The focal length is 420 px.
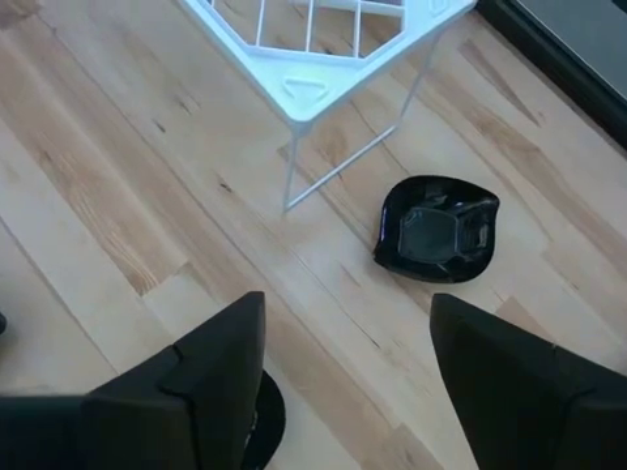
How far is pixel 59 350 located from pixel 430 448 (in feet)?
0.898

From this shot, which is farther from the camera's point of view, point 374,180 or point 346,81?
point 374,180

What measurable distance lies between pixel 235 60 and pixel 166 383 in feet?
0.610

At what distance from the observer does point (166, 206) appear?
33.5 centimetres

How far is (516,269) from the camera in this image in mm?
347

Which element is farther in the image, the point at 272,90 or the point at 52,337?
the point at 52,337

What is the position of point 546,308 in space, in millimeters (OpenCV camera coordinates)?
(186, 59, 340)

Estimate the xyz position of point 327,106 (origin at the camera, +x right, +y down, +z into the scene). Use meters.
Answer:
(0.006, -0.059, 0.197)

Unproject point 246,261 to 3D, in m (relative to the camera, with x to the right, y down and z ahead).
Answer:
(-0.052, 0.021, 0.329)

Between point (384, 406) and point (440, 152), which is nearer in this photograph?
point (384, 406)

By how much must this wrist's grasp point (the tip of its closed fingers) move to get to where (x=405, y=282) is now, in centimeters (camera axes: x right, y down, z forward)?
(6.3, 1.8, 22.6)

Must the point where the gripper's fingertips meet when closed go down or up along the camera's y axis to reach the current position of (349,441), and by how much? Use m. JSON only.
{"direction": "down", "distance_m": 0.127}

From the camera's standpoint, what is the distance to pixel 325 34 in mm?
396

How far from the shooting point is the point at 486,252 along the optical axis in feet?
1.056

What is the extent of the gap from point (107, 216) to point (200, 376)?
30.3cm

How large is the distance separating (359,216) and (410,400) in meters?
0.145

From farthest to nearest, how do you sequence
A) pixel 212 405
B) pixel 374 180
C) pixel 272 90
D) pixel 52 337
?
pixel 374 180
pixel 52 337
pixel 272 90
pixel 212 405

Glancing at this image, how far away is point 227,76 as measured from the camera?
373 mm

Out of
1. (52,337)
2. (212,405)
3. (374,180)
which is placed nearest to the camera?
(212,405)

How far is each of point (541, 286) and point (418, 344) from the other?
115 millimetres

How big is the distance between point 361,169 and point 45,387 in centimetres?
28.7

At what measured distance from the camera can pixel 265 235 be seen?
33.6 cm

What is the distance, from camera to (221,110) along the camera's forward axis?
1.192 feet

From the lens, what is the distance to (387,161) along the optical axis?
0.364m

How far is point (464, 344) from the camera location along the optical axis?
8.6 centimetres

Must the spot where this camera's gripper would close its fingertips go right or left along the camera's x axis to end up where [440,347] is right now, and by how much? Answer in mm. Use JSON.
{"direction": "right", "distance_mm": 20}

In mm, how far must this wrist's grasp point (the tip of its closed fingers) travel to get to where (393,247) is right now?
216
